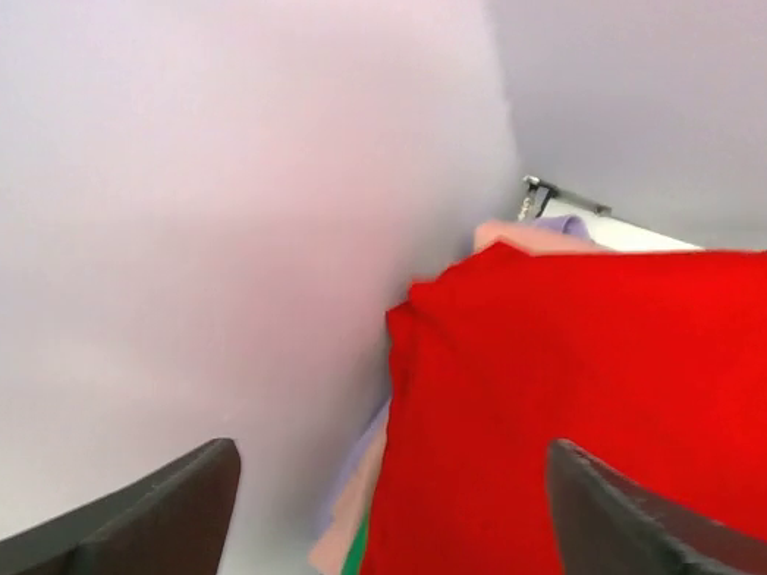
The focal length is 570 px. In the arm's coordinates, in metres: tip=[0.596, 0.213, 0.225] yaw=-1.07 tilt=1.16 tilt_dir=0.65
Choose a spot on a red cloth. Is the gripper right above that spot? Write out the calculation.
Red cloth: pixel (716, 374)
Going straight down, the gripper lands at: (475, 483)
Gap right in the image ~ 0.102 m
Gap up in the image ~ 0.043 m
Image right, in the arm's axes = (cos(yaw), sin(yaw)) = (cos(-1.07), sin(-1.07)) = (0.480, -0.877)
Image up, in the arm's axes = (-sin(yaw), cos(yaw)) = (0.877, 0.480)
Move = gap right * image right + gap up * image up = 0.102 * (0.480, -0.877) + 0.043 * (0.877, 0.480) = (0.087, -0.069) m
New position = tip + move = (0.596, 0.213) + (0.087, -0.069) = (0.683, 0.144) m
Length of the move = sqrt(0.087**2 + (-0.069)**2) = 0.111 m
Lined up (within 0.02 m)? 0.111 >= 0.02, so no
